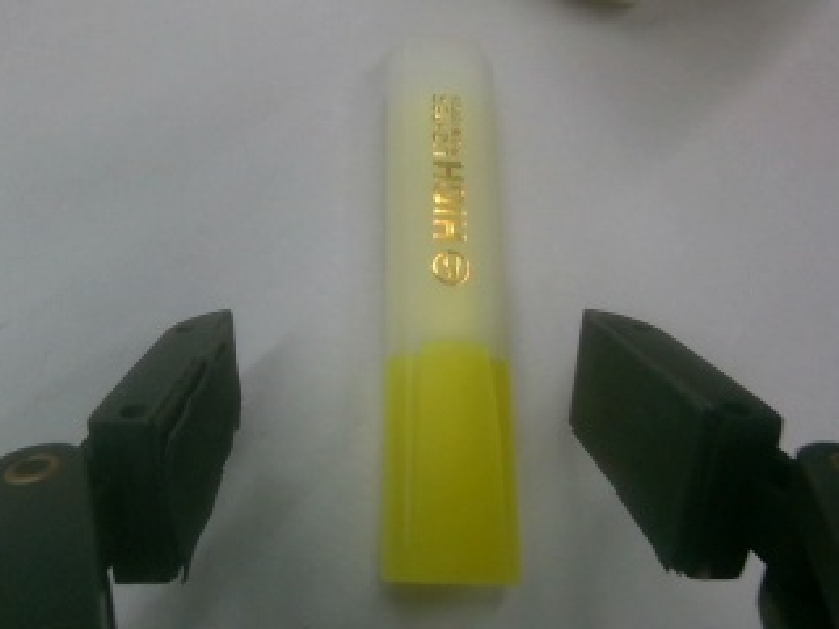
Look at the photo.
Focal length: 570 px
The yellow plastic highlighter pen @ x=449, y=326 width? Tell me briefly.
About 0.025m, judging by the image.
